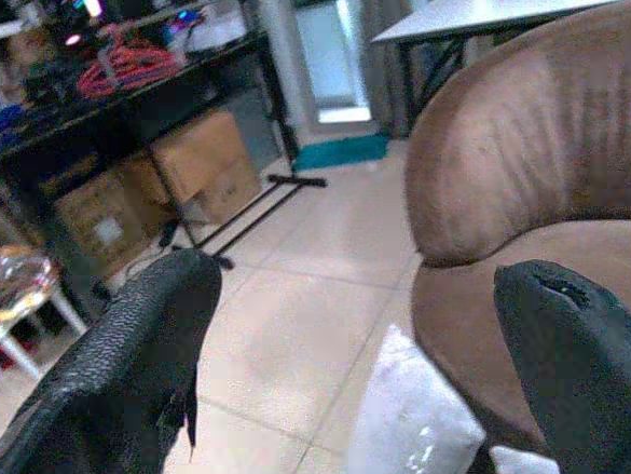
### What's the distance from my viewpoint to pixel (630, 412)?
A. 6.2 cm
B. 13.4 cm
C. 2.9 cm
A

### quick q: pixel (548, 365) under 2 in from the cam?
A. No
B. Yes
A

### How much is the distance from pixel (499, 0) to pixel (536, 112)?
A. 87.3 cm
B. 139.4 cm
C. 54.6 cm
C

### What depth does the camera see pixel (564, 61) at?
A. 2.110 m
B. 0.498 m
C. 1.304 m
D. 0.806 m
D

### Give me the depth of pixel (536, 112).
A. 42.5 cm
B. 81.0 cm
B

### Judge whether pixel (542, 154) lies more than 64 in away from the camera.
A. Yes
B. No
B

